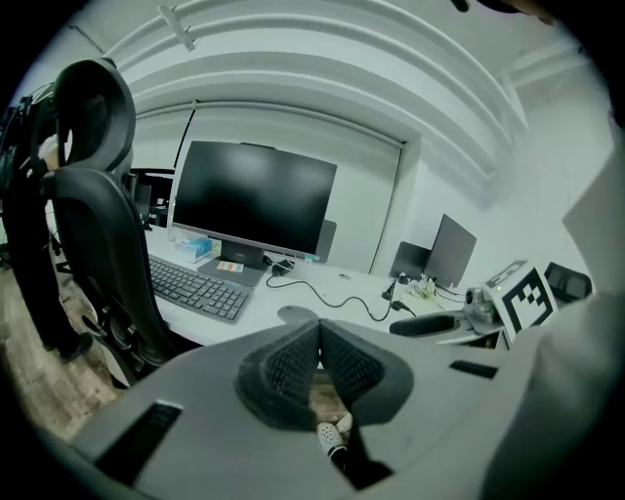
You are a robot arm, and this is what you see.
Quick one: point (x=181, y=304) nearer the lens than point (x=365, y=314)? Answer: yes
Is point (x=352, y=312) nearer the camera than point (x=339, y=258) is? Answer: yes
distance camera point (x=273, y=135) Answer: 34.5 in
